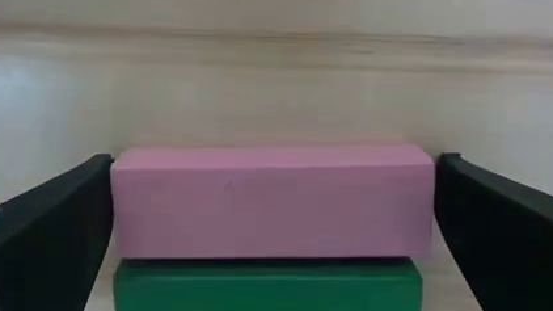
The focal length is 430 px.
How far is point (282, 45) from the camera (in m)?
0.10
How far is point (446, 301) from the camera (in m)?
0.11
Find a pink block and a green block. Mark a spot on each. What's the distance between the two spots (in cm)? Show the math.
Pink block: pixel (271, 202), depth ~ 9.8 cm
Green block: pixel (266, 298), depth ~ 10.1 cm
Difference in the image plane ~ 2.4 cm
Depth difference = 10.1 - 9.8 = 0.3 cm
Distance = sqrt(difference in the image plane**2 + depth difference**2) = sqrt(2.4**2 + 0.3**2) = 2.4 cm
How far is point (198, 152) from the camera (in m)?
0.10
